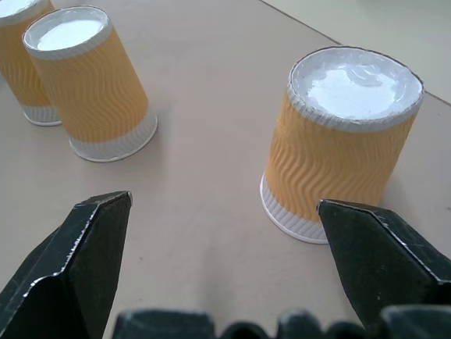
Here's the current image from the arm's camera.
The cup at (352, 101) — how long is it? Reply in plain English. That's around 0.106 m.
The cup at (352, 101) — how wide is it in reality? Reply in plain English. About 0.058 m, judging by the image.
